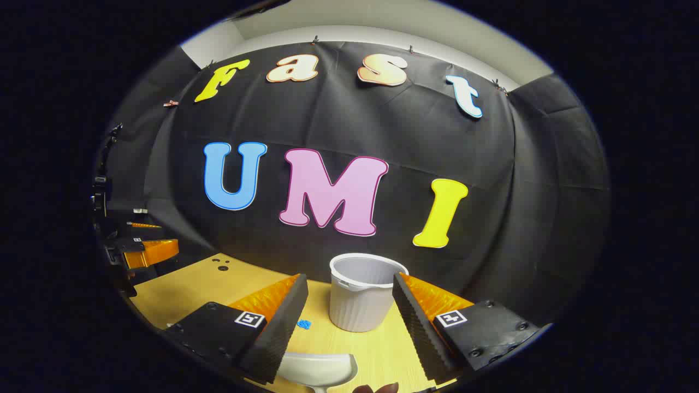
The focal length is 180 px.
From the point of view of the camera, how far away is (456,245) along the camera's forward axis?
611mm

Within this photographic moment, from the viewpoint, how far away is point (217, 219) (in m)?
0.626

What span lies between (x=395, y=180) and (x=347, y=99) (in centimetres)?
38.0

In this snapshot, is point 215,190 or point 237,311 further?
point 215,190

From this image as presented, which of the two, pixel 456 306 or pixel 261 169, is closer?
pixel 456 306

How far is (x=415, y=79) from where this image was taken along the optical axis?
507 mm

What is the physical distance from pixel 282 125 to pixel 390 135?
1.306 feet

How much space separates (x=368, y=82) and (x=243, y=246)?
0.941 metres

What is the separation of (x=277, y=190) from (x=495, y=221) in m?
0.944

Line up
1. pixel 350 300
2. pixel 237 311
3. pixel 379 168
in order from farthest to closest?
pixel 379 168 → pixel 350 300 → pixel 237 311

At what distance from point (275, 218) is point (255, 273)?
12.42 inches

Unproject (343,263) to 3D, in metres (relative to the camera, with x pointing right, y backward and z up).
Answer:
(-0.022, -0.475, -0.208)

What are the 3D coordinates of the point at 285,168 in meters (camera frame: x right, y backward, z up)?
(-0.232, -0.584, 0.130)

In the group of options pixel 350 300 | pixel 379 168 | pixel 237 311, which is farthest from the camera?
pixel 379 168

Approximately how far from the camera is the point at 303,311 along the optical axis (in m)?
0.457

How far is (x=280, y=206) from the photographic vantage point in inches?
24.10

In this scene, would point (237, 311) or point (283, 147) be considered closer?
point (237, 311)

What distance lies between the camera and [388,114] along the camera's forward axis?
0.541 meters

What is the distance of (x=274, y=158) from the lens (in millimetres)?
579

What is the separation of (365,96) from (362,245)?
0.631 meters

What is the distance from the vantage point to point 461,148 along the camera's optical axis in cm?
55.0

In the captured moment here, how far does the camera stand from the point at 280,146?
570mm

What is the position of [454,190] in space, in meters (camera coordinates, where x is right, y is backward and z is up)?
(0.388, -0.567, 0.045)
